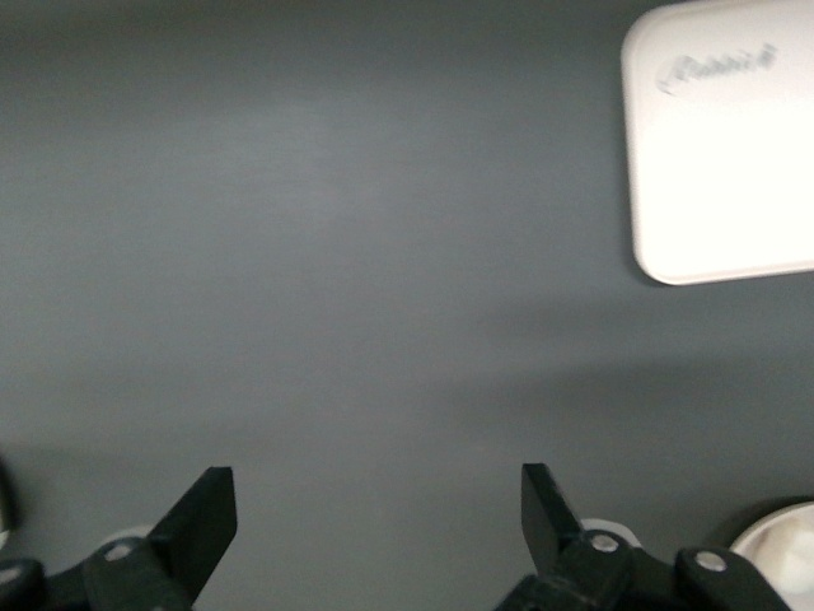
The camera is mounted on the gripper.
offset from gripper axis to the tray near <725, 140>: right: 27 centimetres, up: 18 centimetres
